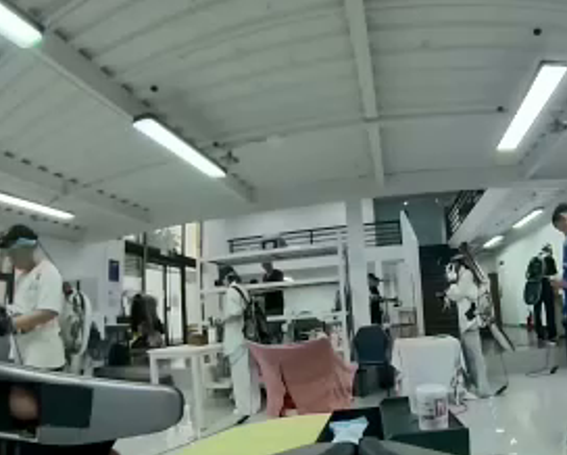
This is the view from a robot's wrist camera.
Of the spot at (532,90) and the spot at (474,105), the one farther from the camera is the spot at (474,105).
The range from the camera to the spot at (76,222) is 539 centimetres.
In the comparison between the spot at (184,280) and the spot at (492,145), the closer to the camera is the spot at (492,145).
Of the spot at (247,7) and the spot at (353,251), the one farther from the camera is the spot at (353,251).
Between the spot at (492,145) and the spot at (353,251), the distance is 243 centimetres.
